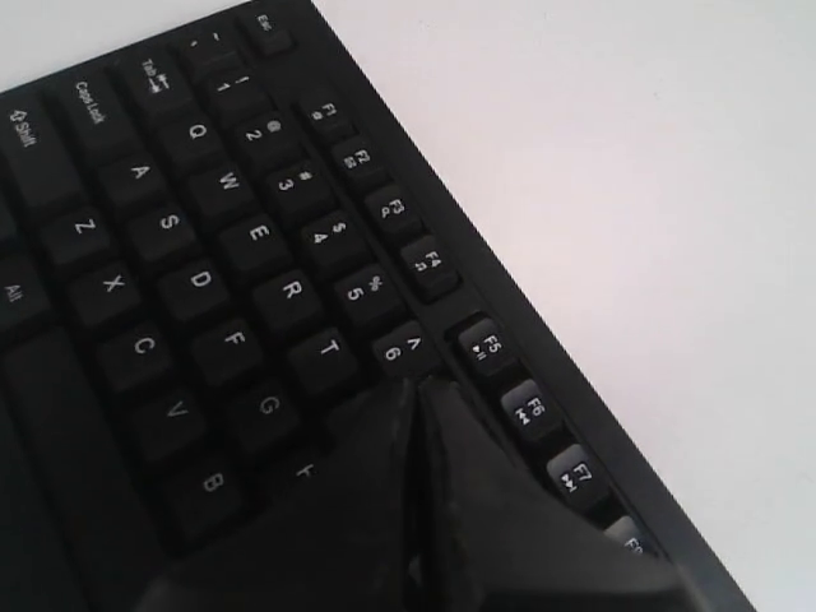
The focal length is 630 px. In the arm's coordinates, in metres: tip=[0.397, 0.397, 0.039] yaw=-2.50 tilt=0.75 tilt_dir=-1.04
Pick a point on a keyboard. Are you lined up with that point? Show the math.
Keyboard: at (236, 249)
Spot straight below the gripper: (394, 472)
Gap right in the picture ~ -0.045 m
Gap up in the picture ~ 0.057 m
Picture right, in the arm's axes = (cos(yaw), sin(yaw)) = (cos(-2.50), sin(-2.50)) = (-0.801, -0.598)
Picture up, in the arm's axes = (-sin(yaw), cos(yaw)) = (0.598, -0.801)
Move = gap right * picture right + gap up * picture up = -0.045 * (-0.801, -0.598) + 0.057 * (0.598, -0.801) = (0.070, -0.019) m
Goal = tip + move = (0.397, 0.397) + (0.070, -0.019) = (0.467, 0.378) m
Distance to move = sqrt(0.070**2 + (-0.019)**2) = 0.073 m
Lined up (within 0.02 m)? 0.073 >= 0.02, so no
